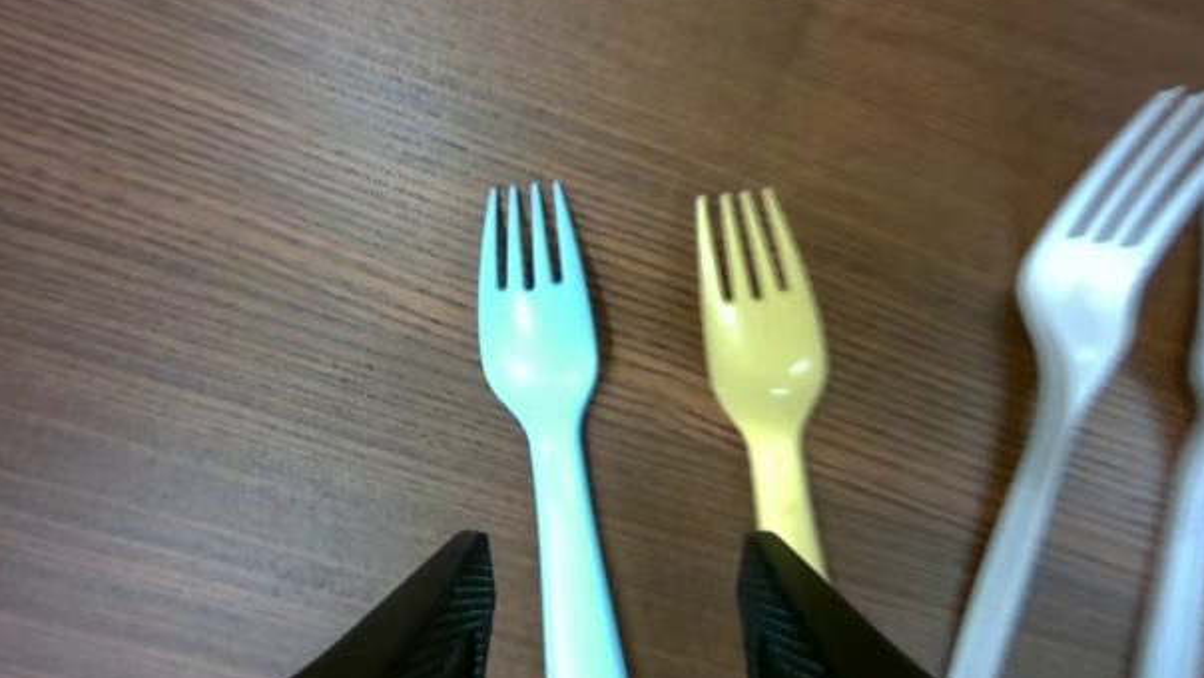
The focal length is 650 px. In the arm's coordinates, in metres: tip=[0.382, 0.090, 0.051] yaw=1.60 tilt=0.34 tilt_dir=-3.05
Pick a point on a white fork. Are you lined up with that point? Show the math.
White fork: pixel (1129, 204)
Where the gripper would land: (623, 443)
Gap right in the image: about 0.114 m
Gap up in the image: about 0.059 m
Image right, in the arm's axes = (cos(yaw), sin(yaw)) = (cos(1.60), sin(1.60)) = (-0.029, 1.000)
Image up, in the arm's axes = (-sin(yaw), cos(yaw)) = (-1.000, -0.029)
Move = gap right * image right + gap up * image up = 0.114 * (-0.029, 1.000) + 0.059 * (-1.000, -0.029) = (-0.062, 0.112) m
Goal = tip + move = (0.382, 0.090) + (-0.062, 0.112) = (0.320, 0.202) m
Length of the move = sqrt((-0.062)^2 + 0.112^2) = 0.128 m
Lined up (within 0.02 m)? 0.128 >= 0.02, so no
